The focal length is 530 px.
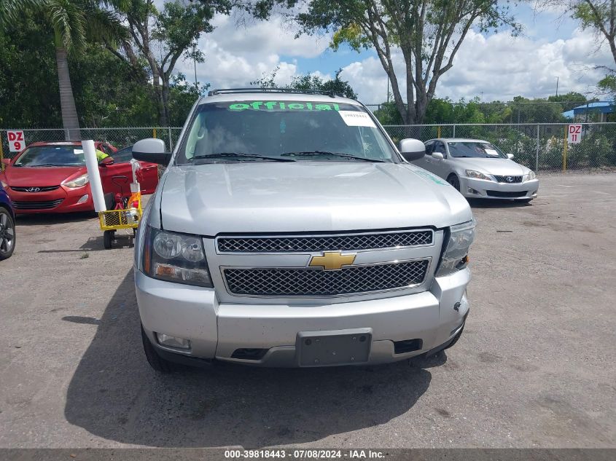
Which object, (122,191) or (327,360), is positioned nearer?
(327,360)

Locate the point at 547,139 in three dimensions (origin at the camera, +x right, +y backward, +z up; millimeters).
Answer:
(8847, -19469, 3361)

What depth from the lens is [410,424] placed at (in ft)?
10.0

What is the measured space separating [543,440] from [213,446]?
1.81 meters

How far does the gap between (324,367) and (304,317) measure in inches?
13.6

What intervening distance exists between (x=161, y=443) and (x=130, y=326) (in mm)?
1885

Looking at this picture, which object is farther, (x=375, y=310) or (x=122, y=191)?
(x=122, y=191)

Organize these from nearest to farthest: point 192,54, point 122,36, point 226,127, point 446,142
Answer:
point 226,127
point 446,142
point 122,36
point 192,54

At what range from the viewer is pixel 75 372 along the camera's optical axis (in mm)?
3725

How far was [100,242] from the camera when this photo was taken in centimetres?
824

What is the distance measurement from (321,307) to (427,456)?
0.95m

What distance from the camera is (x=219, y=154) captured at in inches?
163

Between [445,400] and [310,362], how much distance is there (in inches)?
41.2

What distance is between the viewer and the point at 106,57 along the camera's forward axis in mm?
25172

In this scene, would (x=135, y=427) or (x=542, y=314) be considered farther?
(x=542, y=314)

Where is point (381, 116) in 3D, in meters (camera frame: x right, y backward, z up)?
(3.58, -25.67, 5.53)

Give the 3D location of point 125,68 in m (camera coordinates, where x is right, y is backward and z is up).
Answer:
(-8.67, -25.02, 7.70)

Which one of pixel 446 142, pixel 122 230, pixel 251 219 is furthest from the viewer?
pixel 446 142

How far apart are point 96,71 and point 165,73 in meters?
3.16

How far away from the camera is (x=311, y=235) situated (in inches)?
111

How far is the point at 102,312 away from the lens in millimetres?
4953

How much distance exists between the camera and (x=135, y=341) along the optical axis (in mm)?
4254

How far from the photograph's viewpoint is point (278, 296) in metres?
2.87
